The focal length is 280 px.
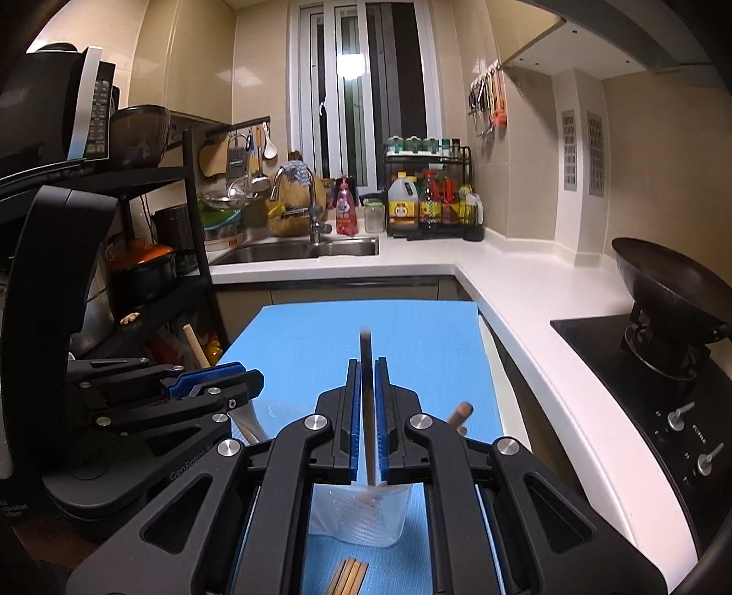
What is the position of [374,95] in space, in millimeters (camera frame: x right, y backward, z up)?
(47, -1168, 1052)

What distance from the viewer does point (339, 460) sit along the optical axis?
0.211 ft

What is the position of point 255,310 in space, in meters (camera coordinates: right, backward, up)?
(-0.375, -0.911, -0.034)

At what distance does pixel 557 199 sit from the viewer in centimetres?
80.3

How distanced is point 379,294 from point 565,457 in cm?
69.0

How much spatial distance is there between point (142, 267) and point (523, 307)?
3.120ft

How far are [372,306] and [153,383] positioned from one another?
1.813ft

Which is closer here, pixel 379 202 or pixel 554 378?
pixel 554 378

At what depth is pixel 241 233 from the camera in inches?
51.40

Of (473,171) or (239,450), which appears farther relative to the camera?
(473,171)

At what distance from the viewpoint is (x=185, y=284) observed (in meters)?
0.77

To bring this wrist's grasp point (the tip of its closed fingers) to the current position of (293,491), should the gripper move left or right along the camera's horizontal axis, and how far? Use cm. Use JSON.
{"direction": "left", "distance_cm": 1.6}

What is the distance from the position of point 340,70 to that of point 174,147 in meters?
0.98

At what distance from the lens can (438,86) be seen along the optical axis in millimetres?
1073

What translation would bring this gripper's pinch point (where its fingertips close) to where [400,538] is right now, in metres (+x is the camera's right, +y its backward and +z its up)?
(0.034, -0.073, -0.200)

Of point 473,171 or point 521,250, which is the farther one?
point 473,171

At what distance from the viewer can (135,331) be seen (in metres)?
0.50

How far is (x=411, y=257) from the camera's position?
2.958ft

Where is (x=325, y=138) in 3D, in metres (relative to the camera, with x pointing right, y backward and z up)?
(-0.210, -1.287, 0.844)

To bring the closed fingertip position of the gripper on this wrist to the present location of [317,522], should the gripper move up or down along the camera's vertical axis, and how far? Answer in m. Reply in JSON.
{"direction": "down", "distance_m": 0.174}

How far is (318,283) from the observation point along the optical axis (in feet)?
2.83

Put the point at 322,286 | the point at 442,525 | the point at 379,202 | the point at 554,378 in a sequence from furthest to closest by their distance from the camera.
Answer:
the point at 379,202 → the point at 322,286 → the point at 554,378 → the point at 442,525

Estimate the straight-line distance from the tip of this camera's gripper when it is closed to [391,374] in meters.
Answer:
0.33

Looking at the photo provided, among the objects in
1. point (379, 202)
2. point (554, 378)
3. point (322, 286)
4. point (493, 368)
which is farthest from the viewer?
point (379, 202)

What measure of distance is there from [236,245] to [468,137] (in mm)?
1232

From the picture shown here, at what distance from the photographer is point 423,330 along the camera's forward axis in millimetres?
549

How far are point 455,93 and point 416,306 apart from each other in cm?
117.5
